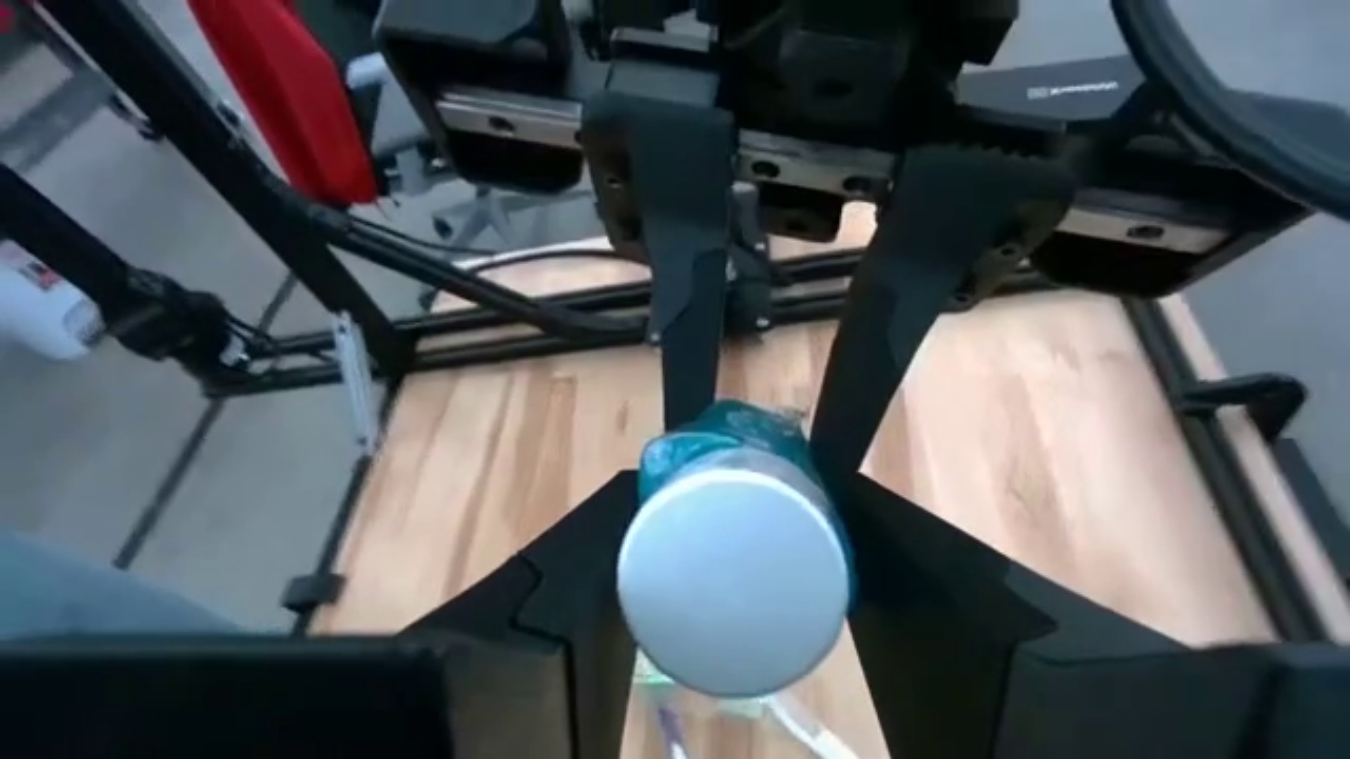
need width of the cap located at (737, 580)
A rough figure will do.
In reality, the cap located at (737, 580) is 22 millimeters wide.

